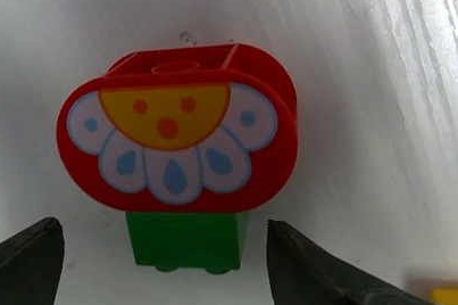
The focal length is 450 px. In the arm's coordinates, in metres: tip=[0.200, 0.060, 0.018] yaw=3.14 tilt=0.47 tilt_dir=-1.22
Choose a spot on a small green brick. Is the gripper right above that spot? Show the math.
Small green brick: at (168, 240)
Where the gripper would land: (163, 229)
Error right in the image ~ 0.006 m
Error up in the image ~ 0.009 m (measured in the arm's xy plane; from this camera angle, the point appears below the landing spot)
Image right, in the arm's axes = (cos(yaw), sin(yaw)) = (cos(3.14), sin(3.14)) = (-1.000, 0.002)
Image up, in the arm's axes = (-sin(yaw), cos(yaw)) = (-0.002, -1.000)
Move = error right * image right + error up * image up = 0.006 * (-1.000, 0.002) + 0.009 * (-0.002, -1.000) = (-0.006, -0.009) m
Goal = tip + move = (0.200, 0.060) + (-0.006, -0.009) = (0.194, 0.051) m
Length of the move = sqrt((-0.006)**2 + (-0.009)**2) = 0.011 m
Lined up (within 0.02 m)? 0.011 < 0.02, so yes
